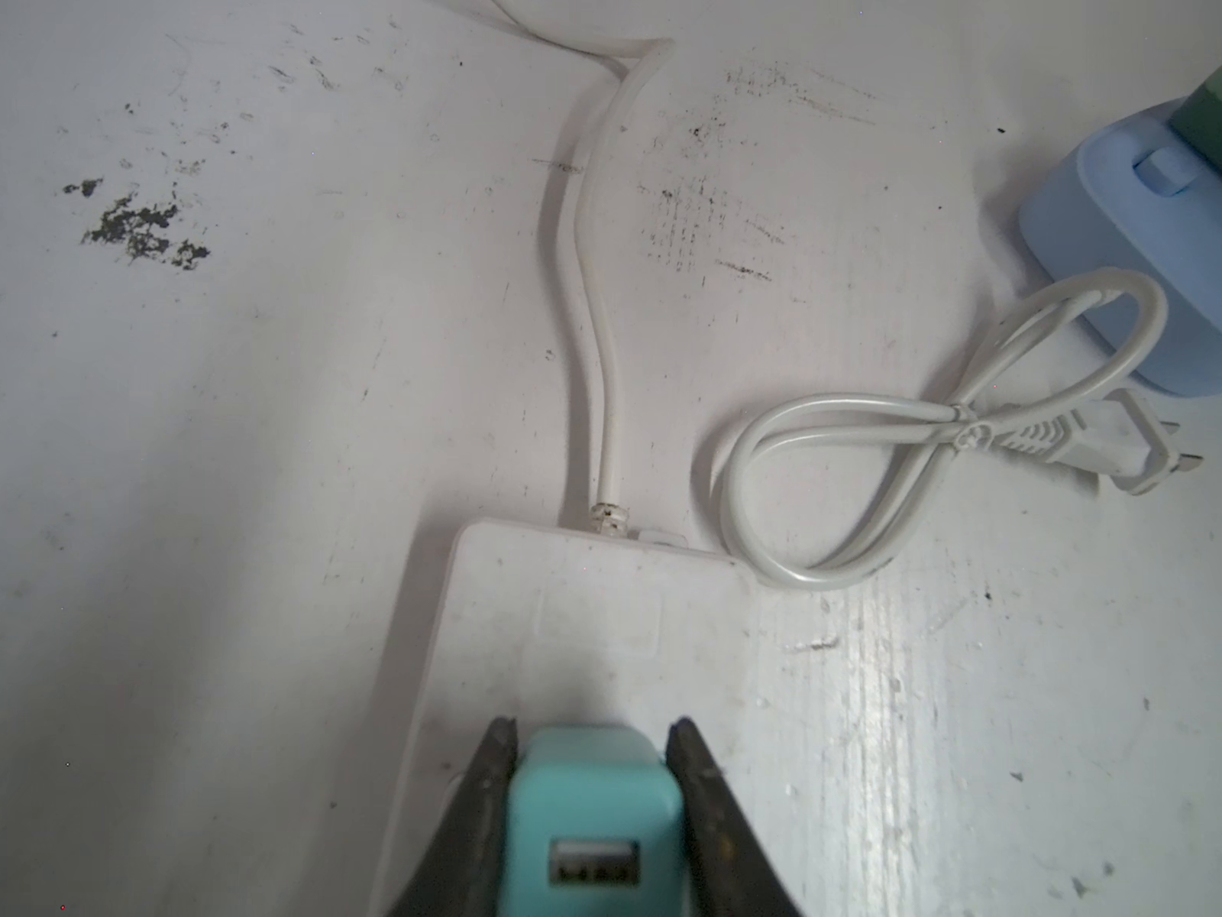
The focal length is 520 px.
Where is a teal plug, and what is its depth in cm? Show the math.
Location: (596, 804)
Edges: (507, 821), (683, 821)
Size in pixels = 683 - 507 = 176 px
True size: about 2.5 cm
Distance = focal length * true size / size in pixels = 520 * 2.5 / 176 = 7.4 cm
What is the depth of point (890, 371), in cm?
18.5
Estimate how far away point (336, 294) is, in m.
0.188
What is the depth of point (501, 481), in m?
0.166
